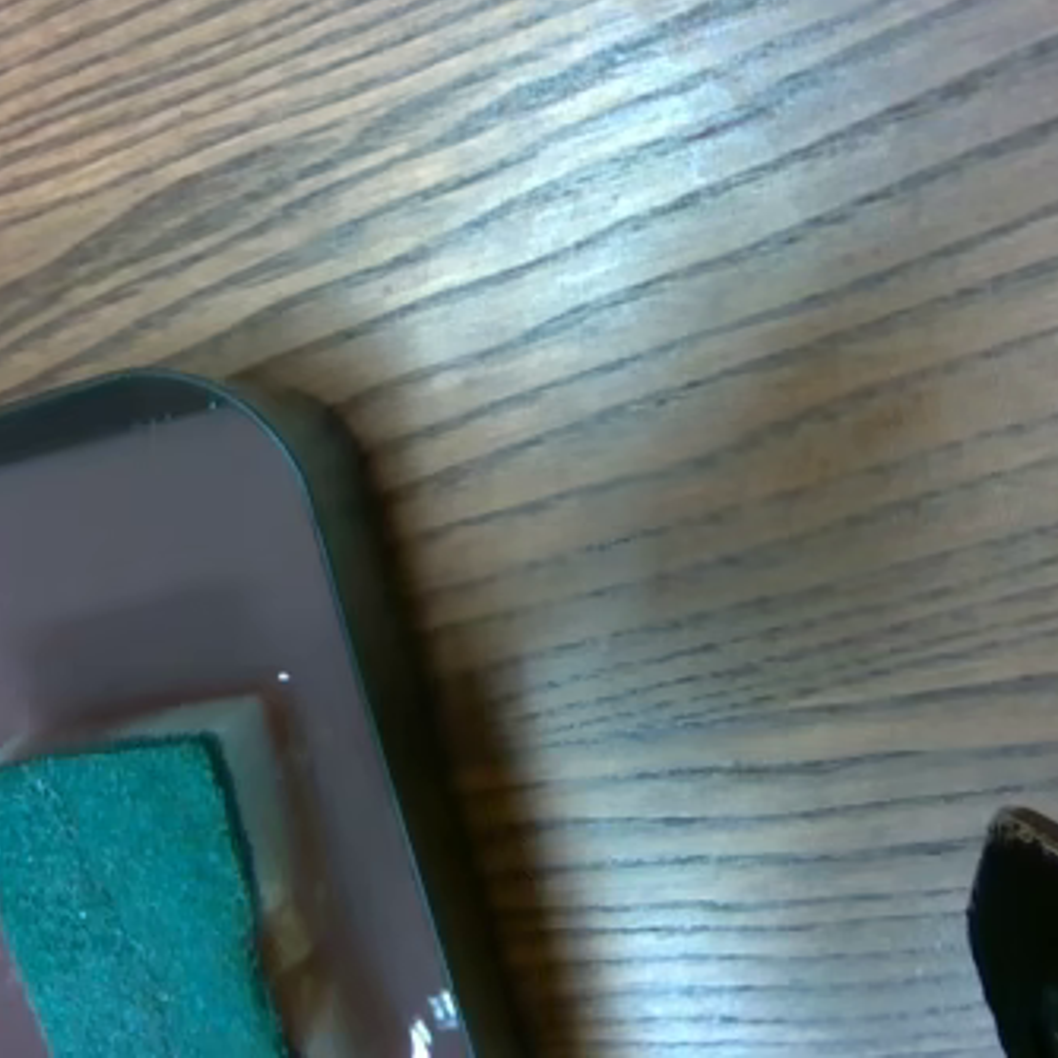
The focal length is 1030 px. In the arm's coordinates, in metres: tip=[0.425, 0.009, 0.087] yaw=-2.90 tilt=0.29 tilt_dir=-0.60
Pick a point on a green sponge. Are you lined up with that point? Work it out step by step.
Green sponge: at (109, 825)
Going straight down, the gripper lands at: (580, 572)
Gap right in the image ≈ -0.079 m
Gap up in the image ≈ -0.043 m
Image right, in the arm's axes = (cos(yaw), sin(yaw)) = (cos(-2.90), sin(-2.90)) = (-0.971, -0.239)
Image up, in the arm's axes = (-sin(yaw), cos(yaw)) = (0.239, -0.971)
Move = gap right * image right + gap up * image up = -0.079 * (-0.971, -0.239) + (-0.043) * (0.239, -0.971) = (0.066, 0.061) m
Target = tip + move = (0.425, 0.009) + (0.066, 0.061) = (0.491, 0.070) m
Distance to move = sqrt(0.066^2 + 0.061^2) = 0.090 m
Lined up (within 0.02 m)? 0.090 >= 0.02, so no
